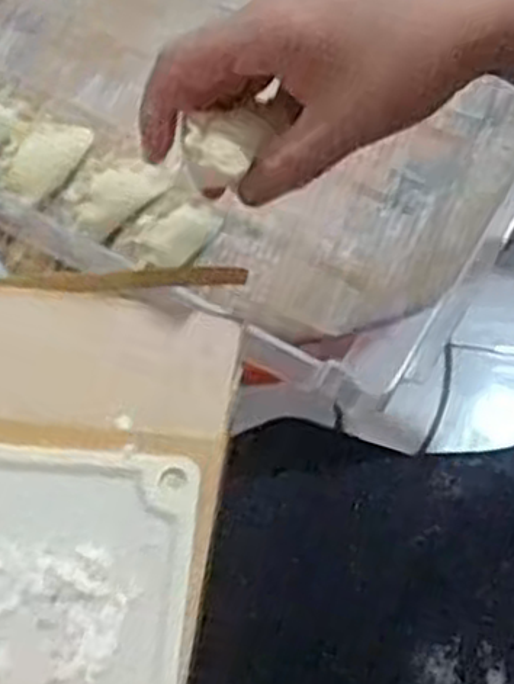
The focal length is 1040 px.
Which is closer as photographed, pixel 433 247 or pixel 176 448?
pixel 176 448

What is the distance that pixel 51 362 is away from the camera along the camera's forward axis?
1.350 feet

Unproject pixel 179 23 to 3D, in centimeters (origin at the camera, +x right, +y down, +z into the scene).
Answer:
(-4.4, -18.2, 59.3)

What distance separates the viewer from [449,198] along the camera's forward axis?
53.8 cm

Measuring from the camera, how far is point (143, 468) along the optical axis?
38.8 cm

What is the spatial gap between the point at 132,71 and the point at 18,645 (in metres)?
0.327

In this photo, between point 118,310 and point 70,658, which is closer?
point 70,658

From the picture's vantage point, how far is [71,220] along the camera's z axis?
512mm

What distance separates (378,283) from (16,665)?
0.824ft

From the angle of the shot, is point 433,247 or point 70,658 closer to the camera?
point 70,658

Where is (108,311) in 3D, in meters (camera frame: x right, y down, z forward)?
(-0.059, -0.012, 0.419)

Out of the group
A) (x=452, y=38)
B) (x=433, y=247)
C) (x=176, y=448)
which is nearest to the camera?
(x=452, y=38)

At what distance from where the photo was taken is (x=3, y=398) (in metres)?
0.406

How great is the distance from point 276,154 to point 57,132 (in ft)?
0.668

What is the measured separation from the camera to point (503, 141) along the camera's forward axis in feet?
1.770

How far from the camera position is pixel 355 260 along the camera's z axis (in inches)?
20.57

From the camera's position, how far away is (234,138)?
38.3 cm

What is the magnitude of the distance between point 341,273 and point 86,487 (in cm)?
19.1

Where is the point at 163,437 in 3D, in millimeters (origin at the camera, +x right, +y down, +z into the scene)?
(-35, 36, 397)

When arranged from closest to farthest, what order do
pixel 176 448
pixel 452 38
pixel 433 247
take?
pixel 452 38 < pixel 176 448 < pixel 433 247

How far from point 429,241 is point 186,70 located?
0.193 m

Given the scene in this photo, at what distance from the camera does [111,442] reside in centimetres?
39.6

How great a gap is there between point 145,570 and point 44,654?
4.3 cm
